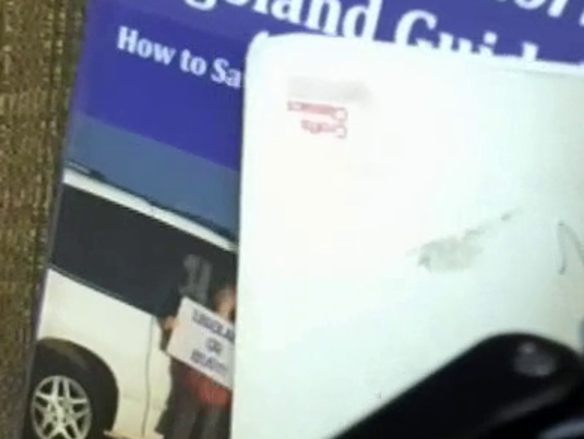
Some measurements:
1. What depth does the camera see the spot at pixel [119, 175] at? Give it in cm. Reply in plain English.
That's 26 cm.
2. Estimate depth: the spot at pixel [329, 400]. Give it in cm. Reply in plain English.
Around 22 cm.
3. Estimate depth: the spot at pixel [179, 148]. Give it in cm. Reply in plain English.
Around 25 cm.
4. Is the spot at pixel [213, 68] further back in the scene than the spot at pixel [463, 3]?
yes
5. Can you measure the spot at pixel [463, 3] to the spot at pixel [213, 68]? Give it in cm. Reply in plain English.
They're about 6 cm apart.
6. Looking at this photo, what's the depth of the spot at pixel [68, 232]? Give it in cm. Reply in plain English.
I'd estimate 28 cm.
